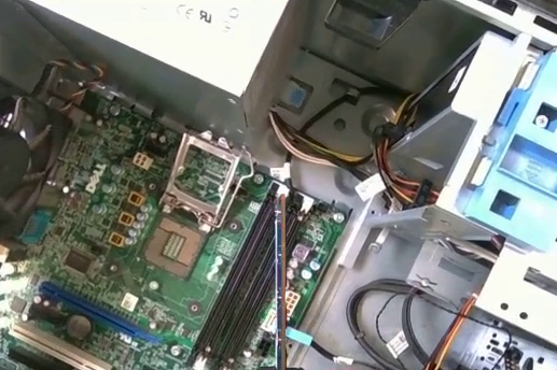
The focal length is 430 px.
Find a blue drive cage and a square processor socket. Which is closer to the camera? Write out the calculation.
Blue drive cage: at (542, 158), depth ≈ 19.5 cm
Square processor socket: at (176, 244), depth ≈ 35.0 cm
Comparison: 19.5 < 35.0
Answer: blue drive cage
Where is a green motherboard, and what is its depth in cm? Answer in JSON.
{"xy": [139, 261], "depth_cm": 35.2}
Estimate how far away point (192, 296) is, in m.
0.351
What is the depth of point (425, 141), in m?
0.255
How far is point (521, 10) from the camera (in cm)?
19.3
